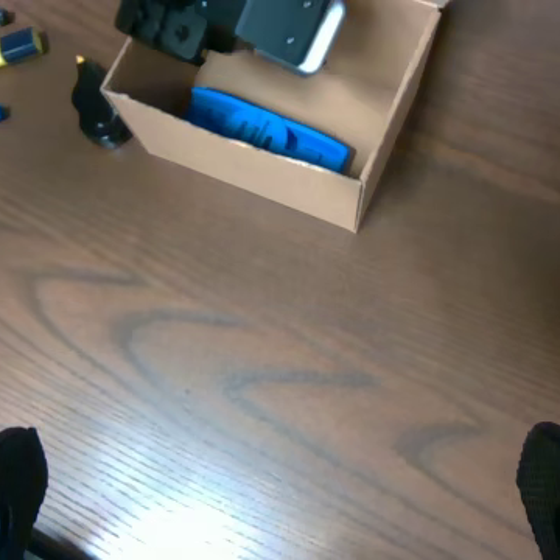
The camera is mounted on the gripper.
Q: How big is the sideways gap from the hand to the box at 252,156, and which way (inches)? Just the number. Use signs: + is left.
A: 0.7
Q: Along the approach vector, what's the offset from the TCP to the box at 252,156 (inches)? Just the number.
A: 10.7
